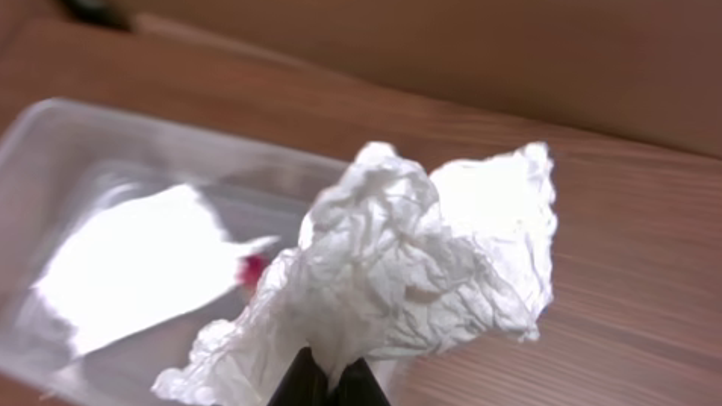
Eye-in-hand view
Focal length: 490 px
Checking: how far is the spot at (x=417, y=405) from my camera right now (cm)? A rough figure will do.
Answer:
36 cm
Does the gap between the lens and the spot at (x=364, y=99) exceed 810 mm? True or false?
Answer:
false
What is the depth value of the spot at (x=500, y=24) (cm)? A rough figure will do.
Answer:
36 cm
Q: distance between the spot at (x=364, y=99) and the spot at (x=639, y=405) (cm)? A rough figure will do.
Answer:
33 cm
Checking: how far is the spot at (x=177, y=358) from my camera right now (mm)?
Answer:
379 mm
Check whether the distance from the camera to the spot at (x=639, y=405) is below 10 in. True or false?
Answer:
false
